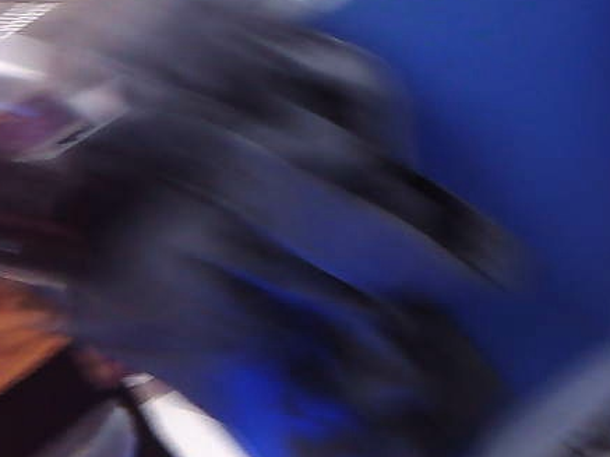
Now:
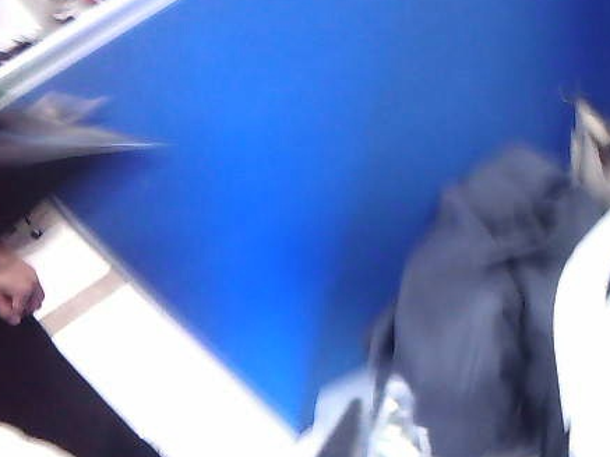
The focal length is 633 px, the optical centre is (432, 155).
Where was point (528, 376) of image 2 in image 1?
out of view
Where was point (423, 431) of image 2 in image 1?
out of view
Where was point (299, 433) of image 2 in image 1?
out of view
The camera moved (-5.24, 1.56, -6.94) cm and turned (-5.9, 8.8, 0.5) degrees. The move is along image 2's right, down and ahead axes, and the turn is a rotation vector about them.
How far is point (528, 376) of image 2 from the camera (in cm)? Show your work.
In image 1: out of view, so can't triangulate
Depth ≈ 47.3 cm
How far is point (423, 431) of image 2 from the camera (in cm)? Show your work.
In image 1: out of view, so can't triangulate
Depth ≈ 50.1 cm
